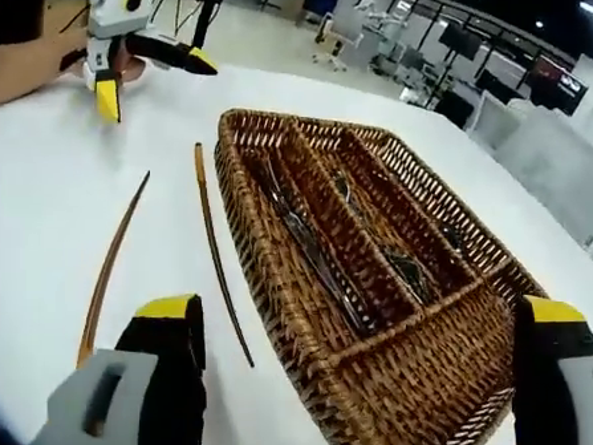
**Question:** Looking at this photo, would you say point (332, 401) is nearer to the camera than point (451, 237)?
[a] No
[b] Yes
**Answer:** b

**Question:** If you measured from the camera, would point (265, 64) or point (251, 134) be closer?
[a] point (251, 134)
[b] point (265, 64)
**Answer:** a

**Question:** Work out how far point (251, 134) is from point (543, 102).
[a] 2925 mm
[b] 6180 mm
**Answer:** a

